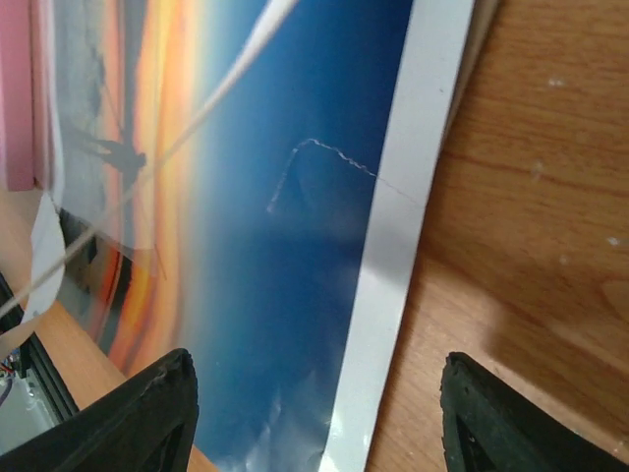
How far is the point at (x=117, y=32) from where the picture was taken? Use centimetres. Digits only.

20.1

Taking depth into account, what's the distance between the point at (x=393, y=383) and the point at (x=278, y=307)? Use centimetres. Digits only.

5.1

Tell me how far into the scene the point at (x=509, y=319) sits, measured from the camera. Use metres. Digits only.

0.096

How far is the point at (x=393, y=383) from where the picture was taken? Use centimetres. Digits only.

12.1

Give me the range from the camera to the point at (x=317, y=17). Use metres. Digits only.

0.116

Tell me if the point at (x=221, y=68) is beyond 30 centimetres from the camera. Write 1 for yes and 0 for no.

0

